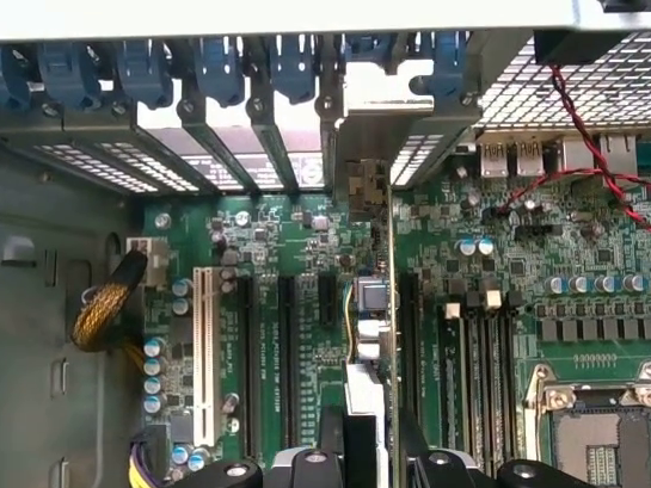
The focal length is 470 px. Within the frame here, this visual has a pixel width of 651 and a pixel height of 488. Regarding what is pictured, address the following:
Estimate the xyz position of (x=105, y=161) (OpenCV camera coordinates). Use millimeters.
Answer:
(-81, -31, 175)

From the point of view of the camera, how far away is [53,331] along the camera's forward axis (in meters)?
0.178

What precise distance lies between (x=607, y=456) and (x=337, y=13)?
24.8 cm

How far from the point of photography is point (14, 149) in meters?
0.152

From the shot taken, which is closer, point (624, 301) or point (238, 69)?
point (238, 69)

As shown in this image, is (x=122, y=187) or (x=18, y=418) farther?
(x=122, y=187)

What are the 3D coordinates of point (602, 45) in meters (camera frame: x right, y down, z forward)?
(0.066, -0.047, 0.109)

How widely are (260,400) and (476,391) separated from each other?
0.109m

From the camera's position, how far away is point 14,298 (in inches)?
6.21

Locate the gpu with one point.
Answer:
(363,313)

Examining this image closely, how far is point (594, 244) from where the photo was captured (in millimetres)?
241

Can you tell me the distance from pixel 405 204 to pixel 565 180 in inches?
3.21

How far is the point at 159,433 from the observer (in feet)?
0.770

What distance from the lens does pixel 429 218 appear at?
0.801 feet

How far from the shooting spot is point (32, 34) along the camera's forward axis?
9.7cm

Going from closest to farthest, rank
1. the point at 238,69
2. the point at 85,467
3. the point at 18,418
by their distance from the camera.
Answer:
the point at 238,69
the point at 18,418
the point at 85,467

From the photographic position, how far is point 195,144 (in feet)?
0.535

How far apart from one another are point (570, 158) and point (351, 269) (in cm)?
11.7
